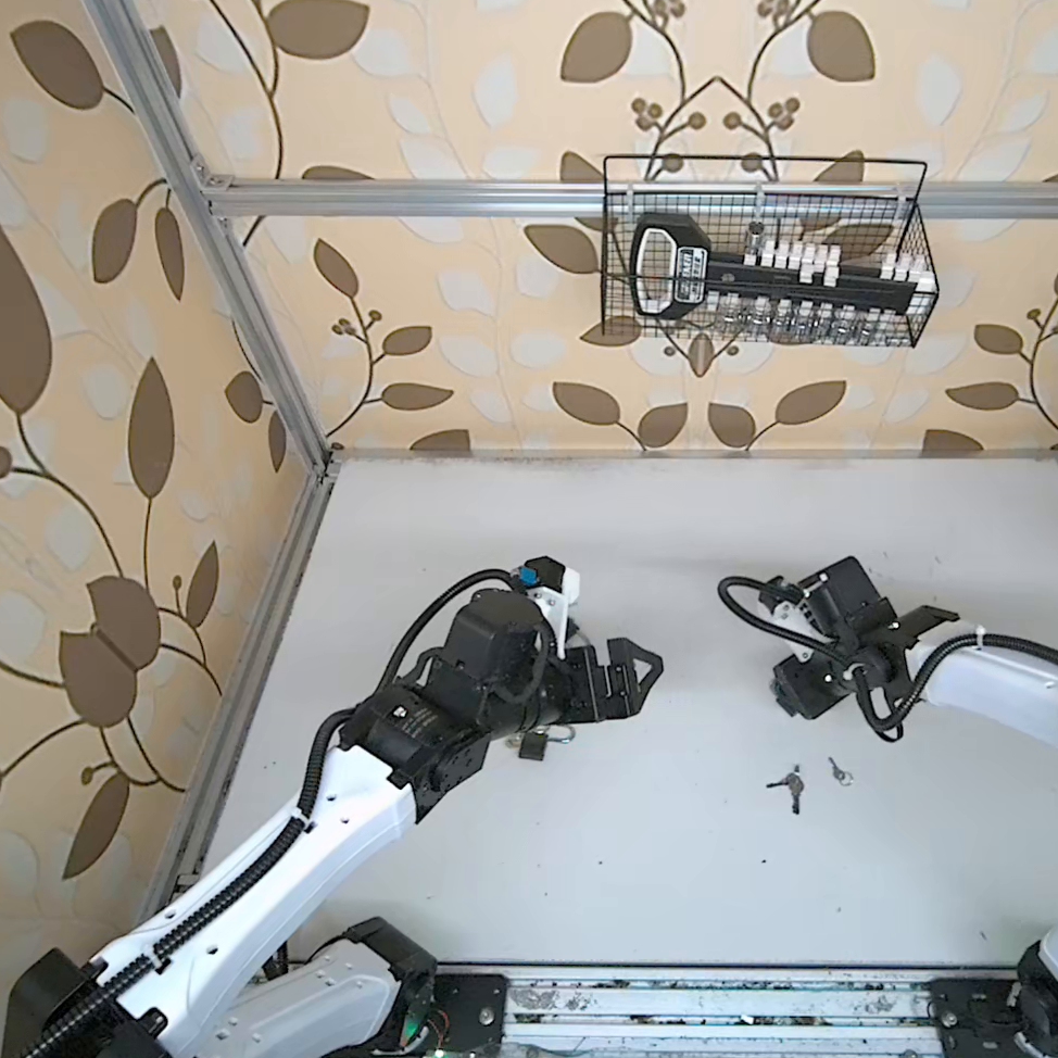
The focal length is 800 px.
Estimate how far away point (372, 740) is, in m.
0.537
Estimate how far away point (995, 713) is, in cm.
59.7
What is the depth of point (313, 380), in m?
1.175
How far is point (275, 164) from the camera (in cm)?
93.0
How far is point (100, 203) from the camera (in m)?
0.802
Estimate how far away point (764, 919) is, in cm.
84.0
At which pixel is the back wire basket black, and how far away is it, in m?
(697, 251), 0.840 m
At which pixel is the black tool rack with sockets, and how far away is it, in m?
(776, 289), 0.867 m
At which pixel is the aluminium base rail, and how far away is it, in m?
(653, 1022), 0.760 m
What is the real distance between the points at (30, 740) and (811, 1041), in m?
0.759
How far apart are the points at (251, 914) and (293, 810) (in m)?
0.064
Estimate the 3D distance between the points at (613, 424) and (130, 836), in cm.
79.7
